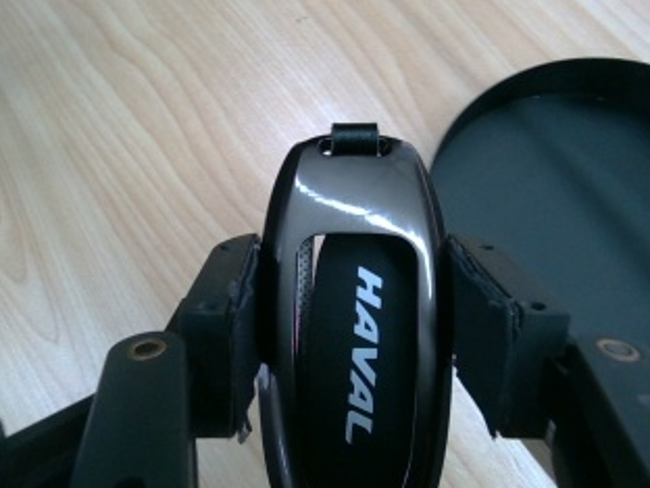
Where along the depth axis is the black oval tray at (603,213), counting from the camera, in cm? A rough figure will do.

22 centimetres

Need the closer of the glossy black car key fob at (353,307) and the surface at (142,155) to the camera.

the glossy black car key fob at (353,307)

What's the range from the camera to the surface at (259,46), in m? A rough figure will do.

0.26 metres

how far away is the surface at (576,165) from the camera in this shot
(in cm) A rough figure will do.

23 centimetres

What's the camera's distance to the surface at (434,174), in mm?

234 millimetres

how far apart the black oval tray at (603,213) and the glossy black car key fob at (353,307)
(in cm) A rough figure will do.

19 centimetres

